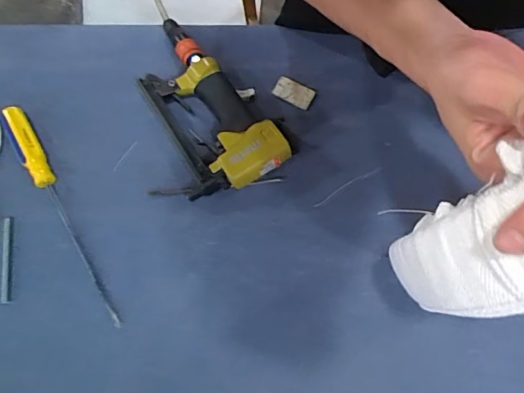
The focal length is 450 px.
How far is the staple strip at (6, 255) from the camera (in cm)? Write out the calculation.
Edge pixels: (7, 217), (4, 304)
True size ≈ 10.4 cm
Size in pixels = sqrt((7 - 4)^2 + (304 - 217)^2) = 87 px
Depth = focal length * true size / size in pixels = 450 * 10.4 / 87 = 53.8 cm
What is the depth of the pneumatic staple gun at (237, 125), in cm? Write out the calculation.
Edge pixels: (170, 18), (170, 196)
True size ≈ 22.5 cm
Size in pixels = 196 - 18 = 178 px
Depth = focal length * true size / size in pixels = 450 * 22.5 / 178 = 56.9 cm
